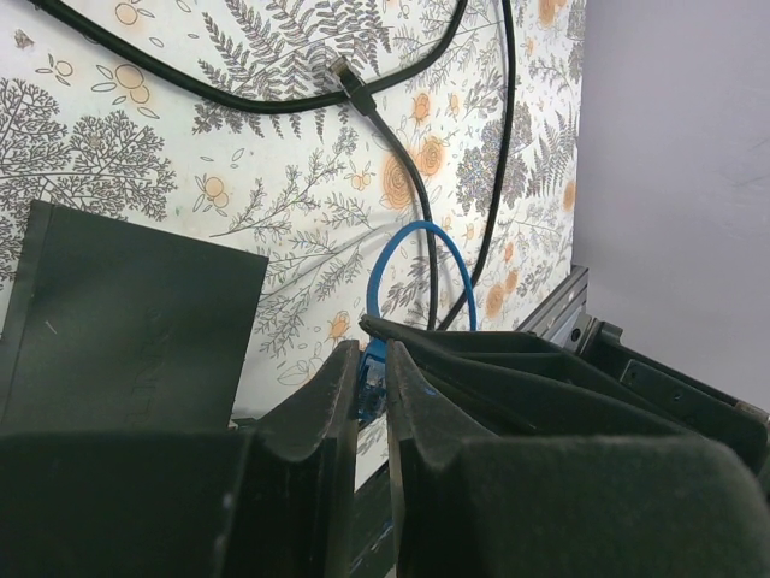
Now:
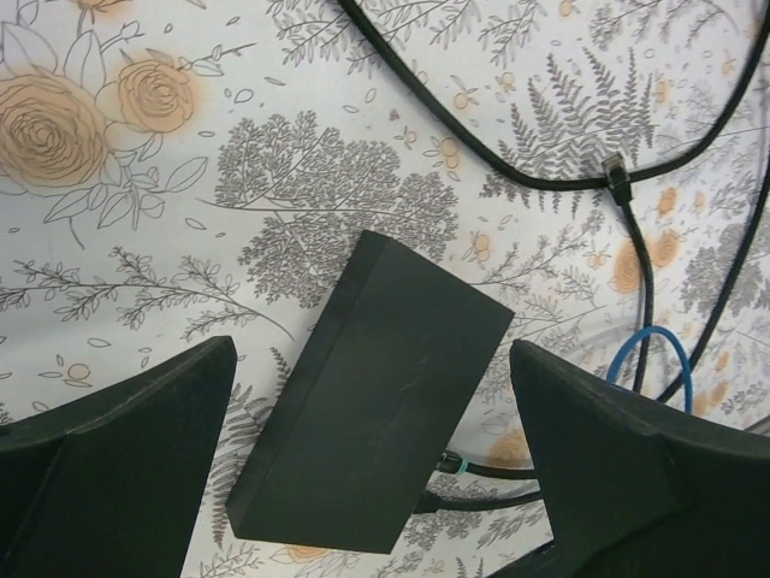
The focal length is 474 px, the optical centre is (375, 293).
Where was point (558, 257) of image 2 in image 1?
[316, 185]
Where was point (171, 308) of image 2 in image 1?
out of view
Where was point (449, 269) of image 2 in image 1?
[174, 225]
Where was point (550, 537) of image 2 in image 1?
[387, 457]
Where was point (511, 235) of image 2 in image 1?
[250, 171]
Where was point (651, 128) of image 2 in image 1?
[385, 30]
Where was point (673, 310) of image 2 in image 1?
[453, 215]
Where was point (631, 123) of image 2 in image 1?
[360, 26]
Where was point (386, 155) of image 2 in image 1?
[32, 97]
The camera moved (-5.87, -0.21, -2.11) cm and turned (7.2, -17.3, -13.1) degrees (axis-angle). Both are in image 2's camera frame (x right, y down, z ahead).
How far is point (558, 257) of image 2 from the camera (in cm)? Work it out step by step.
In image 1: (316, 185)
Lens distortion: small
Without the rotation = (316, 185) rotated by (-7.2, 17.3, 13.1) degrees = (478, 251)
Parallax in x = 478 - 558 = -80 px
Pixels from centre = 478 - 375 = 103 px
Depth = (focal length * move right - pixels from centre * move ahead) / parallax = (474 * (-5.87) - 103 * (-2.11)) / (-80) = (-2782.38 - (-217.33)) / (-80) = -2565.05 / (-80) = 32.1 cm
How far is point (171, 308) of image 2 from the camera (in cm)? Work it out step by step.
In image 1: out of view, so can't triangulate
Depth by eye ≈ 20.3 cm
